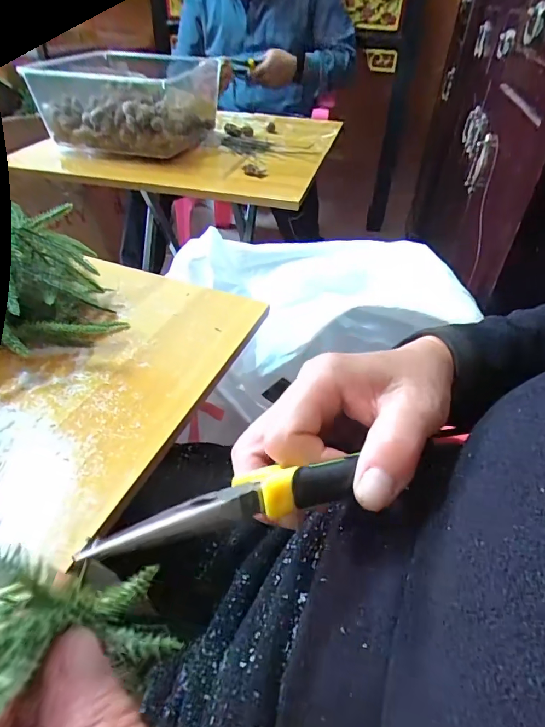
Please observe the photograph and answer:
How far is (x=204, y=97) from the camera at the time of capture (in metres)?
0.99

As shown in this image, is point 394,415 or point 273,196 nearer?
point 394,415

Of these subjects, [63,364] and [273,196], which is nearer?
[63,364]

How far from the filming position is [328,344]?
527 millimetres

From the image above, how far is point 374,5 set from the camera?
1.44 meters

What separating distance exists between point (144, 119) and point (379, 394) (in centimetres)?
80.3

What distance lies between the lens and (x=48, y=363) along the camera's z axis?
1.317 feet

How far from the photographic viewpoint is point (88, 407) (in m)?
0.36

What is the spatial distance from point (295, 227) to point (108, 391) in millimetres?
1036

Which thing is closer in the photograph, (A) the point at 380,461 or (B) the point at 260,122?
(A) the point at 380,461

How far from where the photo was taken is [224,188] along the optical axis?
0.77m

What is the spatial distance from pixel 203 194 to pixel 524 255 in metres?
0.52

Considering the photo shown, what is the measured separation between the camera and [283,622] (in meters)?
0.21

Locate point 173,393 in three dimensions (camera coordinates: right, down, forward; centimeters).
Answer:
(-8.5, 2.6, 37.6)

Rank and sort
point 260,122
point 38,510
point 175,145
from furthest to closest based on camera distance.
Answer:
1. point 260,122
2. point 175,145
3. point 38,510

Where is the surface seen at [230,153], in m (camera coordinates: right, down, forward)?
(-0.090, -0.447, 0.930)

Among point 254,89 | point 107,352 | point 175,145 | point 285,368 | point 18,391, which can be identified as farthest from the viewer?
point 254,89

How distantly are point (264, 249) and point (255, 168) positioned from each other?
28.1 centimetres

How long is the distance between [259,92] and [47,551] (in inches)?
54.86

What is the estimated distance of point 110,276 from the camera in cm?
50.9

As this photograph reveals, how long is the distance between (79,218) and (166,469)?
1.26 m

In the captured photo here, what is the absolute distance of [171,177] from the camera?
31.18 inches

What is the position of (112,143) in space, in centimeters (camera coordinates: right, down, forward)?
(-30.8, -42.6, 84.6)
